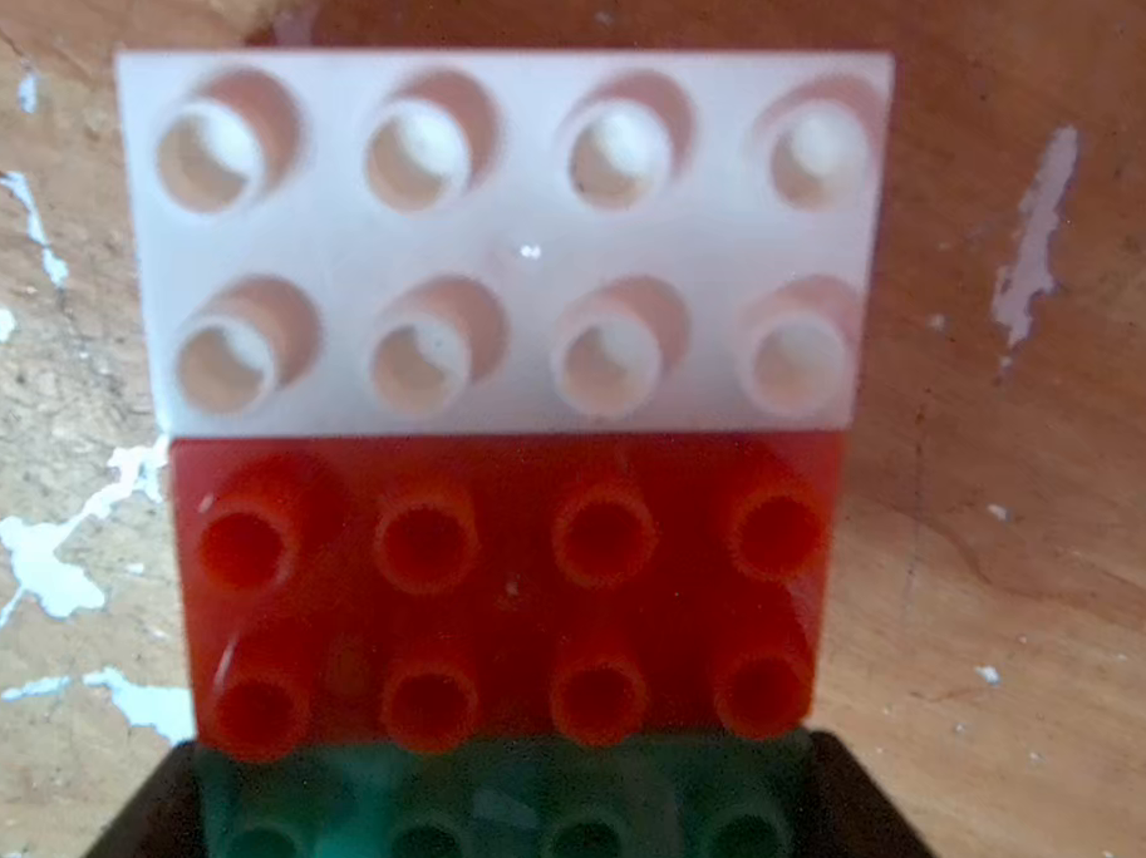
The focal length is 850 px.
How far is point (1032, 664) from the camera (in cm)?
13.4
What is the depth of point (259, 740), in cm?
7.8
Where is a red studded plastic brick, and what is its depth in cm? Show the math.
Pixel: (378, 642)
Endpoints: (506, 436), (511, 735)
Apparent size = √((511 − 506)² + (735 − 436)²) = 299 px
Actual size ≈ 2.9 cm
Depth = focal length × actual size / apparent size = 850 × 2.9 / 299 = 8.2 cm
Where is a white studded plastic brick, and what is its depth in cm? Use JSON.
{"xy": [453, 245], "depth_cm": 7.4}
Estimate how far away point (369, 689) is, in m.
0.083
